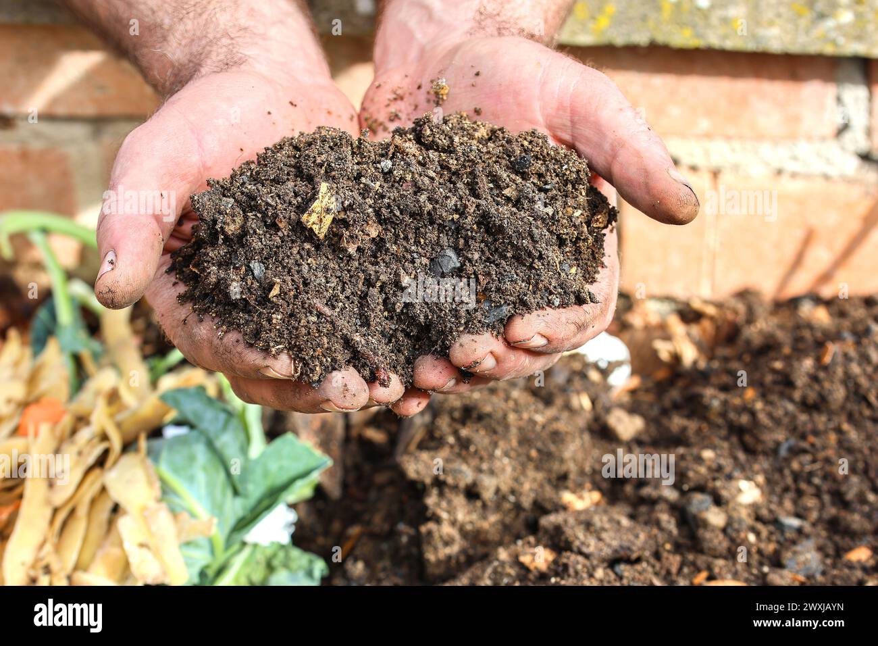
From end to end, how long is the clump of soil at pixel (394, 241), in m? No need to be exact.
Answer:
0.16 metres.
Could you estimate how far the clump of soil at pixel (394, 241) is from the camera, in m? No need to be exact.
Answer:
0.44 metres.
